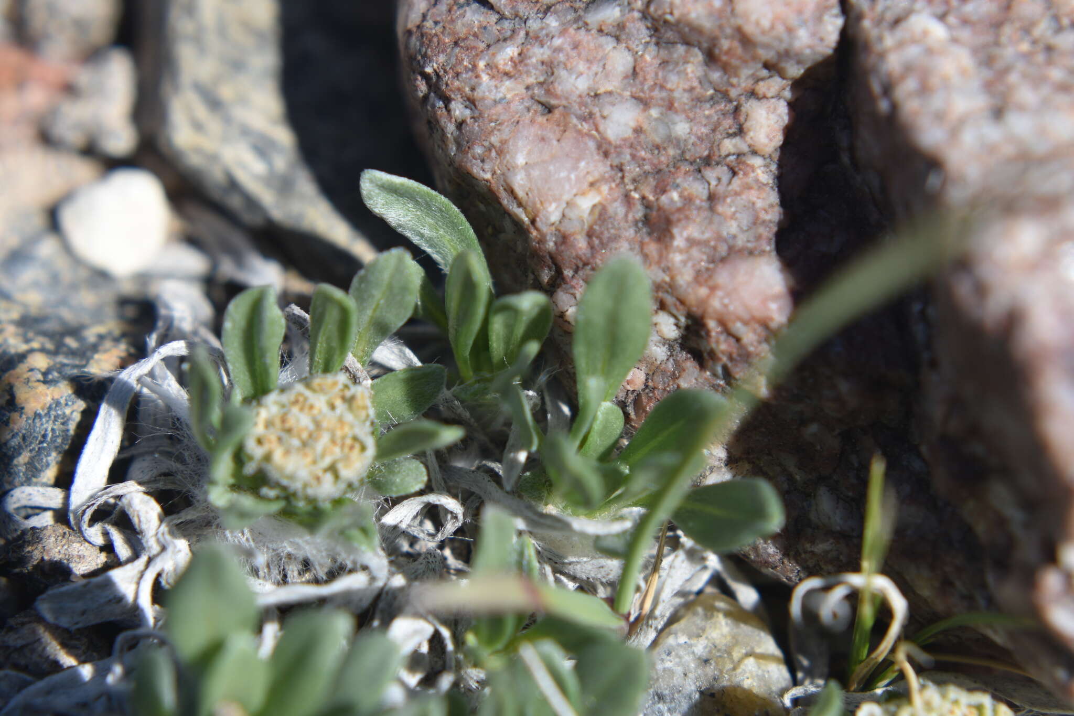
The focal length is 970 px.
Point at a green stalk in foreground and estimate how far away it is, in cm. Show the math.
Pixel: (795, 348)
Edges: (614, 606), (936, 216)
Apparent span = √((936 − 614)² + (606 − 216)²) = 506 px
Actual span ≈ 3.4 cm
Distance from the camera = focal length × actual span / apparent span = 970 × 3.4 / 506 = 6.5 cm
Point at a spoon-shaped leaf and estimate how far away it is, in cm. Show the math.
Pixel: (611, 332)
Edges: (579, 439), (629, 257)
Apparent span = √((629 − 579)² + (439 − 257)²) = 189 px
Actual span ≈ 1.3 cm
Distance from the camera = focal length × actual span / apparent span = 970 × 1.3 / 189 = 6.7 cm
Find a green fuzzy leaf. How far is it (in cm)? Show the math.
Pixel: (517, 599)
Edges: (420, 590), (622, 618)
Apparent span = √((622 − 420)² + (618 − 590)²) = 204 px
Actual span ≈ 1.3 cm
Distance from the camera = focal length × actual span / apparent span = 970 × 1.3 / 204 = 6.2 cm
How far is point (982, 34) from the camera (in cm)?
6.5
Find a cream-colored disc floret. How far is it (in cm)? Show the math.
Pixel: (311, 439)
Edges: (246, 474), (368, 397)
Apparent span = √((368 − 246)² + (474 − 397)²) = 144 px
Actual span ≈ 1.0 cm
Distance from the camera = focal length × actual span / apparent span = 970 × 1.0 / 144 = 6.7 cm
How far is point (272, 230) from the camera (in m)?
0.103
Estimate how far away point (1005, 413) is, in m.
0.057
